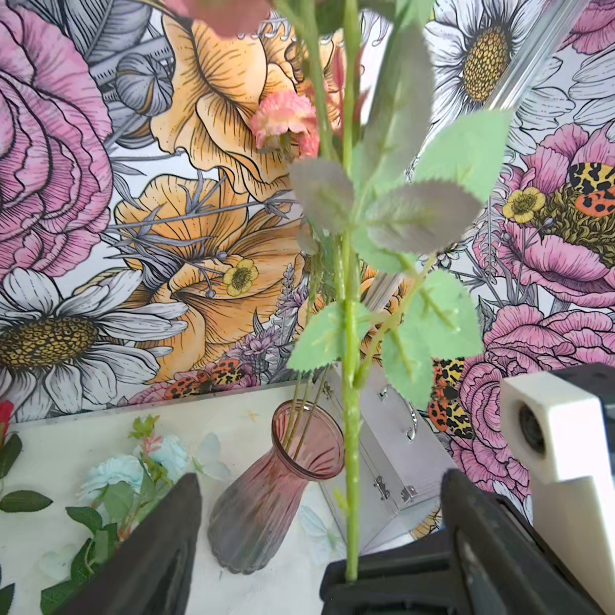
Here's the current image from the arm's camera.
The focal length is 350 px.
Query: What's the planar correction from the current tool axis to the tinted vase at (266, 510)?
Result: 7.2 cm to the left / 31.6 cm down
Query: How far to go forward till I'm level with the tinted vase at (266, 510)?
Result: 20.2 cm
